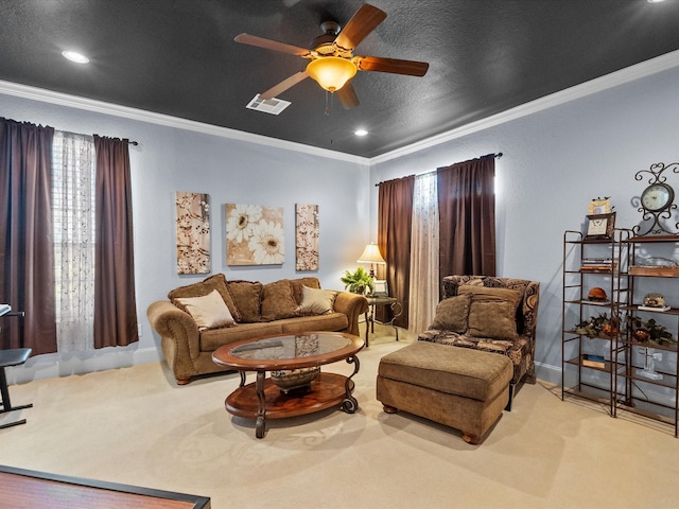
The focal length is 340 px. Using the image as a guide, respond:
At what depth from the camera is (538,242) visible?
357 centimetres

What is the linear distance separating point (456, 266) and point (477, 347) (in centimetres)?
150

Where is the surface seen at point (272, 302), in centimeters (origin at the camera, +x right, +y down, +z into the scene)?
(-87, 62, 436)

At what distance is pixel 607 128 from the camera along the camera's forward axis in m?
3.07

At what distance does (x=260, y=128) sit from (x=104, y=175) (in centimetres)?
186

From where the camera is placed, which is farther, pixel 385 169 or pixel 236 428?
pixel 385 169

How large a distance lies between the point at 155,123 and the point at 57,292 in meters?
2.12

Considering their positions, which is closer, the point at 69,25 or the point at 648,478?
the point at 648,478

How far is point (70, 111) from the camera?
139 inches

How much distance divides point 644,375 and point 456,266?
198cm

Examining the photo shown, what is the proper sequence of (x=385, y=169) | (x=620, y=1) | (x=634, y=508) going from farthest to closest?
(x=385, y=169)
(x=620, y=1)
(x=634, y=508)

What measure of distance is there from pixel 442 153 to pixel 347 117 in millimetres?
1478

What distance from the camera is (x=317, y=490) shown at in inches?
73.4

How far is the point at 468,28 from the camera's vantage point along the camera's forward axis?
2.37m

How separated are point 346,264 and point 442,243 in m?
1.78

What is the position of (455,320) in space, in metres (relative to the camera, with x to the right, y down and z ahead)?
(1.15, 0.66, 3.35)

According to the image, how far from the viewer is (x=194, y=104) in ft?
11.9

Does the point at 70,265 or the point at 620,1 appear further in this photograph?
the point at 70,265

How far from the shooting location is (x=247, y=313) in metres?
4.22

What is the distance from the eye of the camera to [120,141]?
3.73 meters

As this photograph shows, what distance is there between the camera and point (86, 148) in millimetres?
3588

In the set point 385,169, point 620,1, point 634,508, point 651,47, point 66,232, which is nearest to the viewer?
point 634,508

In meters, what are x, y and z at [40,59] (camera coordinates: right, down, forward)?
(-2.45, -1.60, 2.77)
